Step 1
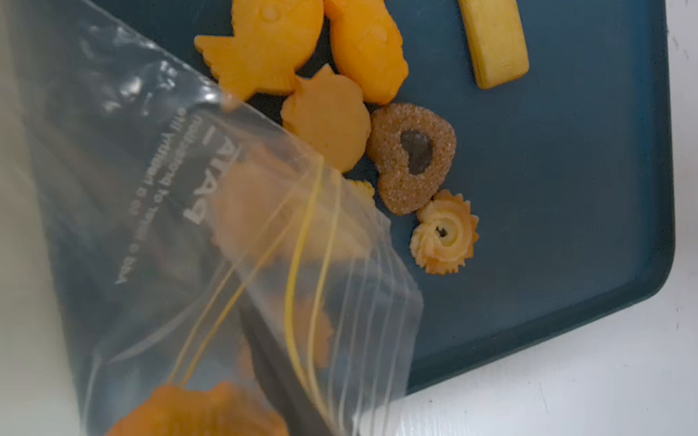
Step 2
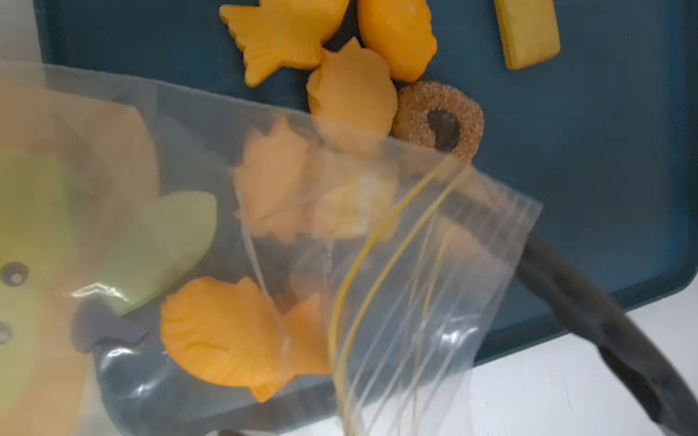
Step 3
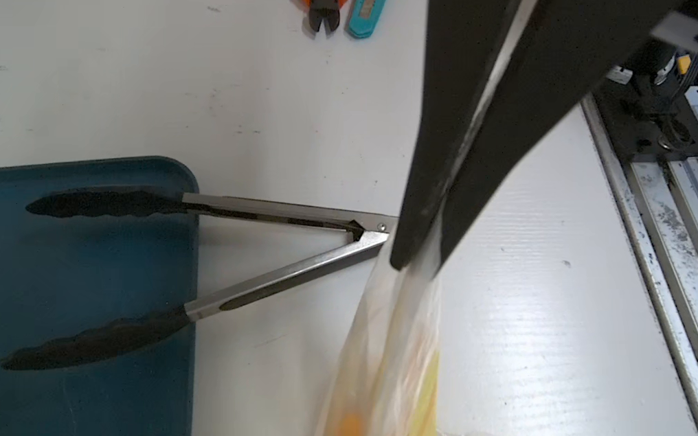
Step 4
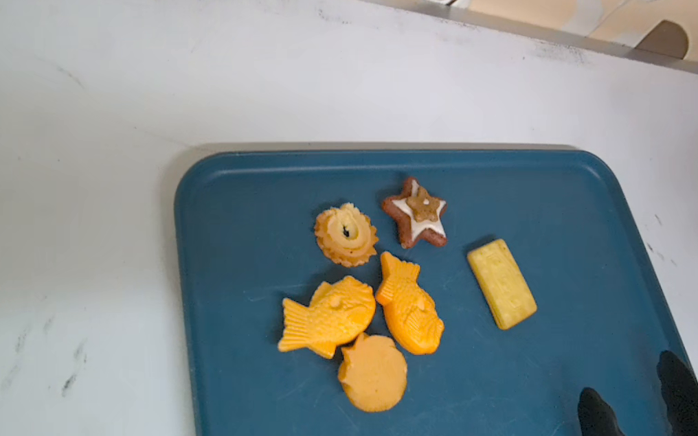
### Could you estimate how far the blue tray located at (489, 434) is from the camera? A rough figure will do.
28 centimeters

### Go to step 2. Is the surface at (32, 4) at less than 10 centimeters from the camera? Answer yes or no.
no

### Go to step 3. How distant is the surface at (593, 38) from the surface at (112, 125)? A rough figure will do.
36 centimeters

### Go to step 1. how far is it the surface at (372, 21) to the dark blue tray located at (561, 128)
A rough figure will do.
15 centimeters

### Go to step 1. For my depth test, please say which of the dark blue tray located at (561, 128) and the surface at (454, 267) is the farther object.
the dark blue tray located at (561, 128)

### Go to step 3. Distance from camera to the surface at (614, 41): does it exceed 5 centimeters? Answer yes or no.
yes

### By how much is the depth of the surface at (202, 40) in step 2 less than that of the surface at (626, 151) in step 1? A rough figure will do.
14 centimeters

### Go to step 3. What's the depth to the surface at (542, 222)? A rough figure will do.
32 centimeters

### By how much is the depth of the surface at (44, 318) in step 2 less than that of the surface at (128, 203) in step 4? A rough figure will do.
11 centimeters

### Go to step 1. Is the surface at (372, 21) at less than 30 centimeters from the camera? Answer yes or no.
yes

